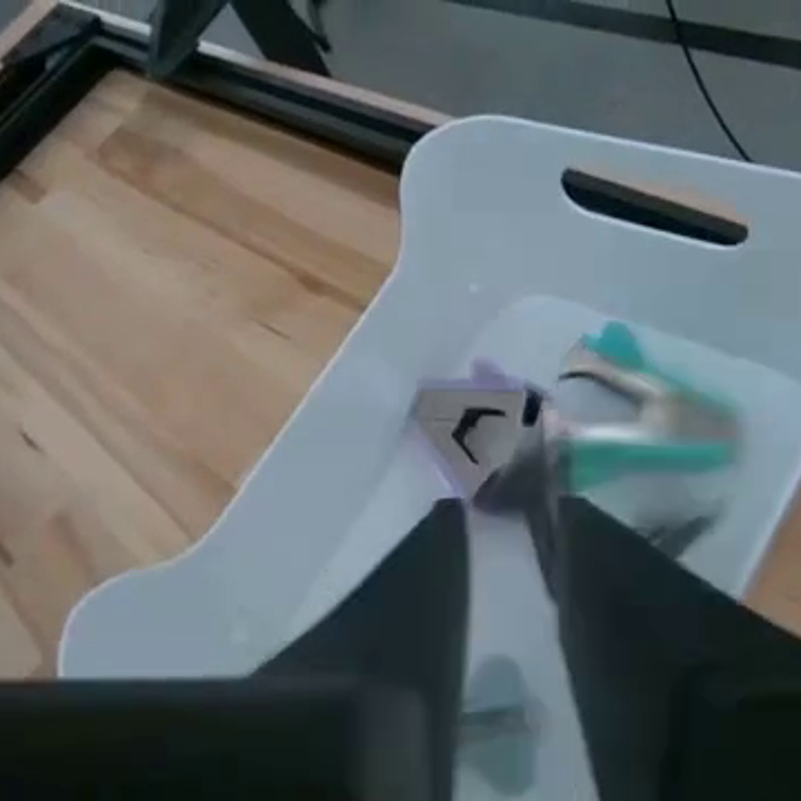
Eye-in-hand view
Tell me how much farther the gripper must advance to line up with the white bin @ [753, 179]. Around 9.4 cm.
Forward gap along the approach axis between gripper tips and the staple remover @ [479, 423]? Around 12.8 cm.
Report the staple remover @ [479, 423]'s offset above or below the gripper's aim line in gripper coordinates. Down 3.4 cm.
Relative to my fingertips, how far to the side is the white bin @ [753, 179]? Right 6.7 cm.
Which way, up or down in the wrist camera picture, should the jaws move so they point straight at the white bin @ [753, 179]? Up.
